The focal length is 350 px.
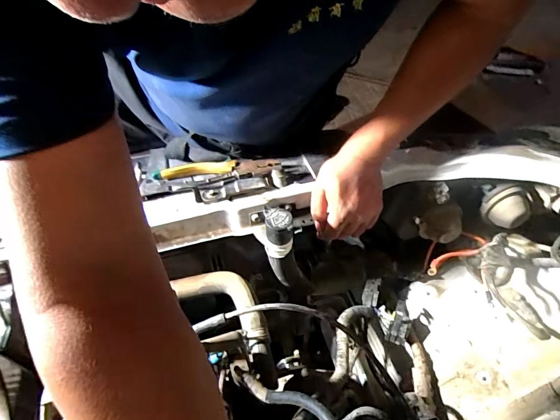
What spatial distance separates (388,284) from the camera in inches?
26.46

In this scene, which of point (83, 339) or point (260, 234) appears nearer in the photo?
point (83, 339)

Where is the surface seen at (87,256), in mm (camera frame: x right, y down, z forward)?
(-130, 32, 233)

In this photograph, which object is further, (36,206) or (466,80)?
(466,80)

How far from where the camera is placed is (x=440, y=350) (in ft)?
1.90

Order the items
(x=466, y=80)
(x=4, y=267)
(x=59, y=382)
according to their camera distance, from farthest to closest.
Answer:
(x=4, y=267) → (x=466, y=80) → (x=59, y=382)

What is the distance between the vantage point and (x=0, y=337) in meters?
0.46

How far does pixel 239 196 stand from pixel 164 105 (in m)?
0.17

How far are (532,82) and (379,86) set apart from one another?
0.99 meters

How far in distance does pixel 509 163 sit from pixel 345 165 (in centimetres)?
24.1

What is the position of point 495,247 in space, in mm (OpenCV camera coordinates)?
(328, 58, 527)

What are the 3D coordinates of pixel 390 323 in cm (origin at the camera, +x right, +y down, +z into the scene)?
(19.0, 19.7, 59.6)

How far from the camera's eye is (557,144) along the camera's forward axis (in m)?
0.49

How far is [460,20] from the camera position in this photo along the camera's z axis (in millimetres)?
411

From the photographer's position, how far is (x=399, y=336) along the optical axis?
0.59m

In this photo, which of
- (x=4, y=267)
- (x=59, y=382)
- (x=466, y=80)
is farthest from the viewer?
(x=4, y=267)

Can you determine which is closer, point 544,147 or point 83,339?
point 83,339

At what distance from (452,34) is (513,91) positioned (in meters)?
2.38

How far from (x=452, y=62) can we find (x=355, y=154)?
6.36 inches

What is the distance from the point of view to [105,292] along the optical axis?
0.23 m

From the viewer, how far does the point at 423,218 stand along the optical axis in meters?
0.59

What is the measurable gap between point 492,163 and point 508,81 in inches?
92.42

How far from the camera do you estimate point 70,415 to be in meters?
0.21
